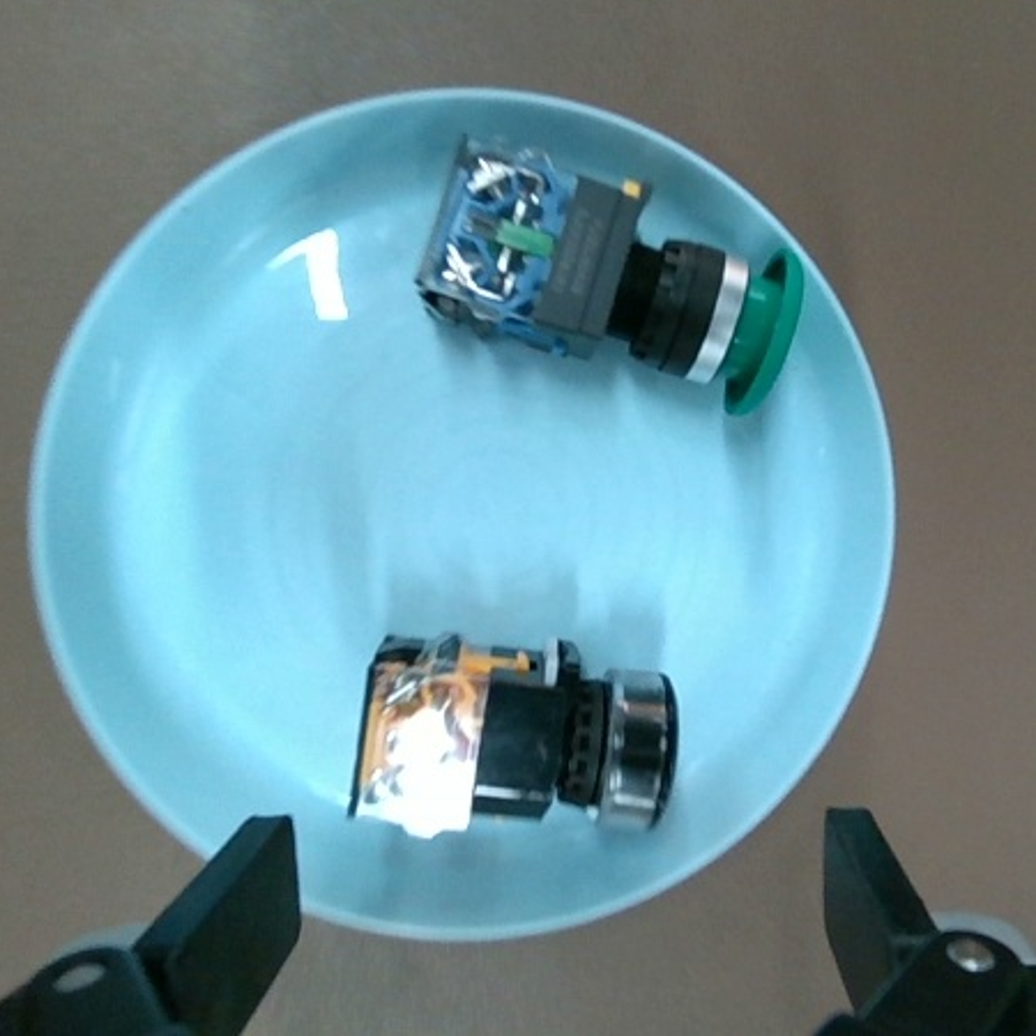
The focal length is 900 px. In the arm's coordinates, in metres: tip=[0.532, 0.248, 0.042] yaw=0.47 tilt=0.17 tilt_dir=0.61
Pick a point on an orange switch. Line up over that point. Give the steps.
Orange switch: pixel (519, 733)
Where the gripper would land: (555, 784)
Gap right in the image: about -0.007 m
Gap up in the image: about 0.010 m
Image right, in the arm's axes = (cos(yaw), sin(yaw)) = (cos(0.47), sin(0.47)) = (0.892, 0.453)
Image up, in the arm's axes = (-sin(yaw), cos(yaw)) = (-0.453, 0.892)
Move = gap right * image right + gap up * image up = -0.007 * (0.892, 0.453) + 0.010 * (-0.453, 0.892) = (-0.011, 0.006) m
Goal = tip + move = (0.532, 0.248) + (-0.011, 0.006) = (0.521, 0.254) m
Distance to move = sqrt((-0.011)^2 + 0.006^2) = 0.013 m
Lined up to begin with (within 0.02 m)? 0.013 < 0.02, so yes
